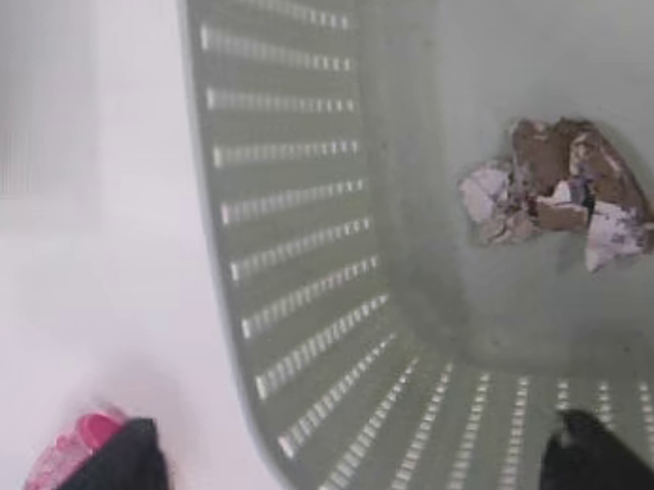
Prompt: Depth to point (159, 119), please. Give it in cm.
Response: 27.5 centimetres

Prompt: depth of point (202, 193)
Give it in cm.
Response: 17.2 centimetres

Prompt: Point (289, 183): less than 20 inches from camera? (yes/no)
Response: yes

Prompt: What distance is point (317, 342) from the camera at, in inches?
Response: 8.1 inches

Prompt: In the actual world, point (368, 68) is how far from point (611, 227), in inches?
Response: 3.1 inches

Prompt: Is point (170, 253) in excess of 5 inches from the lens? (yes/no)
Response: yes

